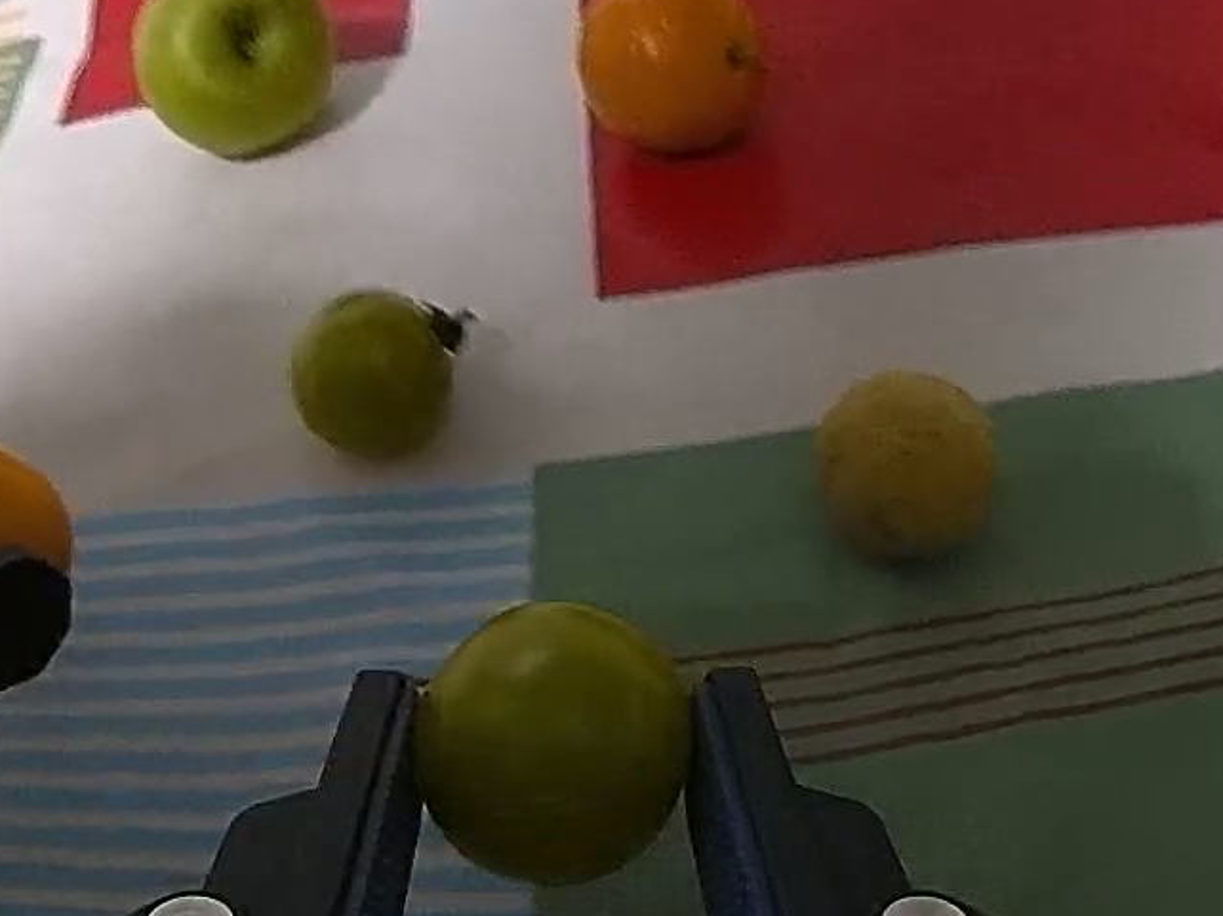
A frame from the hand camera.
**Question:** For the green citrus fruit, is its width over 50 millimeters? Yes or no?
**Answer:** no

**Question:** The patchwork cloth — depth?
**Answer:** ~219 millimeters

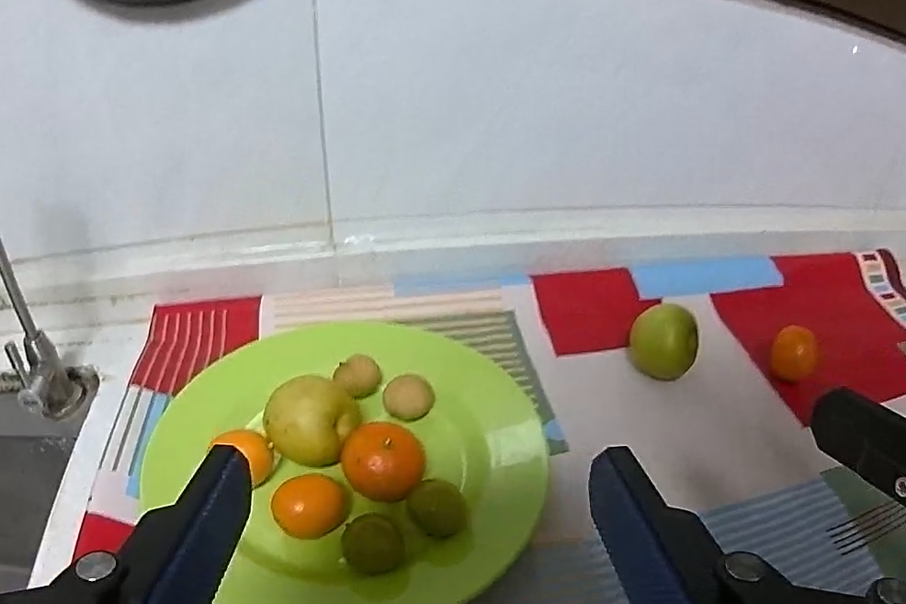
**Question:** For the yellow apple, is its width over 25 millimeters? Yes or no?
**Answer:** yes

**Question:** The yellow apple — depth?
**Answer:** ~277 millimeters

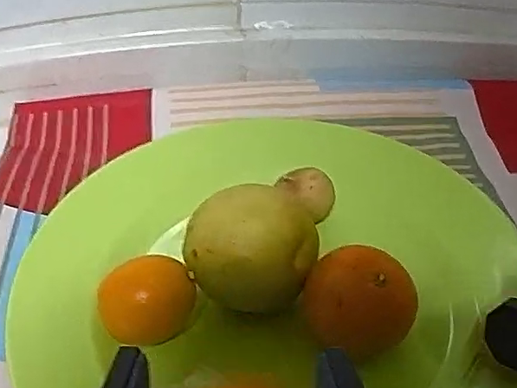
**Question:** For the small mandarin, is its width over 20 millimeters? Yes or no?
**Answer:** yes

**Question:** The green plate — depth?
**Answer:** ~196 millimeters

